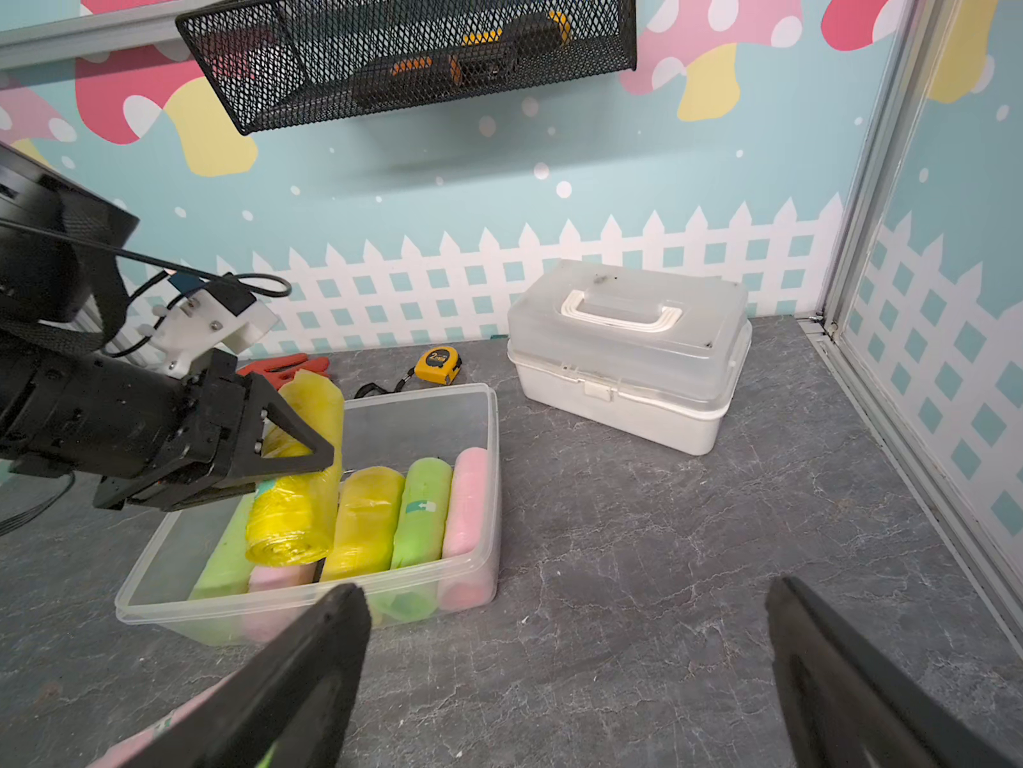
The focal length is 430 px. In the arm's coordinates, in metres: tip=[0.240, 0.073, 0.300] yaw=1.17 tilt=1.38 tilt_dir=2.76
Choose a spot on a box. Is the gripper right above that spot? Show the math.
Box: at (408, 436)
Going straight down, the gripper lands: below the image
Gap right in the image: about -0.211 m
Gap up in the image: about 0.307 m
Image right, in the arm's axes = (cos(yaw), sin(yaw)) = (cos(1.17), sin(1.17)) = (0.390, 0.921)
Image up, in the arm's axes = (-sin(yaw), cos(yaw)) = (-0.921, 0.390)
Move = gap right * image right + gap up * image up = -0.211 * (0.390, 0.921) + 0.307 * (-0.921, 0.390) = (-0.365, -0.075) m
New position = tip + move = (0.240, 0.073) + (-0.365, -0.075) = (-0.125, -0.002) m
Length of the move = sqrt((-0.365)^2 + (-0.075)^2) = 0.373 m
Lined up (within 0.02 m)? 0.373 >= 0.02, so no
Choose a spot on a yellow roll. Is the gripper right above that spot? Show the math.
Yellow roll: at (293, 516)
Going straight down, the gripper lands: below the image
Gap right in the image: about -0.199 m
Gap up in the image: about 0.129 m
Image right, in the arm's axes = (cos(yaw), sin(yaw)) = (cos(1.17), sin(1.17)) = (0.390, 0.921)
Image up, in the arm's axes = (-sin(yaw), cos(yaw)) = (-0.921, 0.390)
Move = gap right * image right + gap up * image up = -0.199 * (0.390, 0.921) + 0.129 * (-0.921, 0.390) = (-0.196, -0.133) m
New position = tip + move = (0.240, 0.073) + (-0.196, -0.133) = (0.044, -0.060) m
Length of the move = sqrt((-0.196)^2 + (-0.133)^2) = 0.237 m
Lined up (within 0.02 m)? 0.237 >= 0.02, so no
